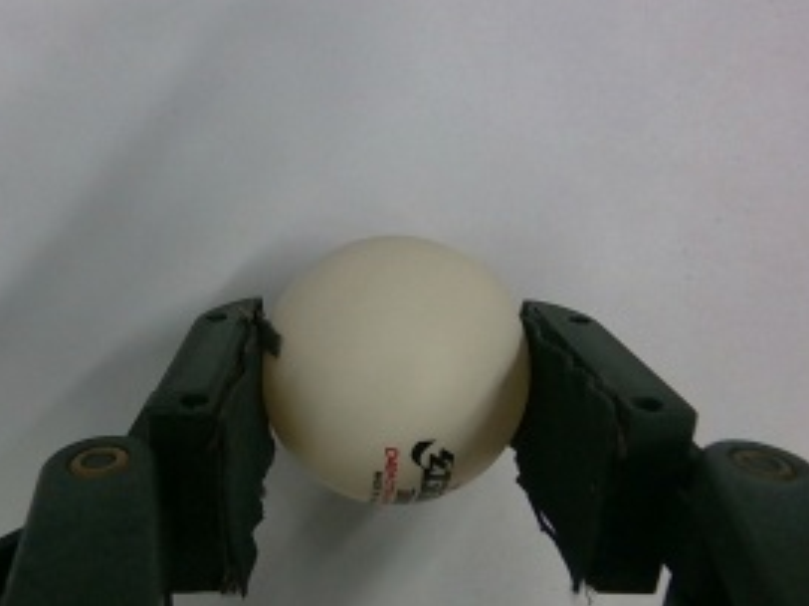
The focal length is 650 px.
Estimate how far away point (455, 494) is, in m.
0.125
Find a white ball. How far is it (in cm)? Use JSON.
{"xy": [395, 380], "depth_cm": 7.3}
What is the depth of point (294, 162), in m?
0.125
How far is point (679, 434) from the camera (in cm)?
6.2
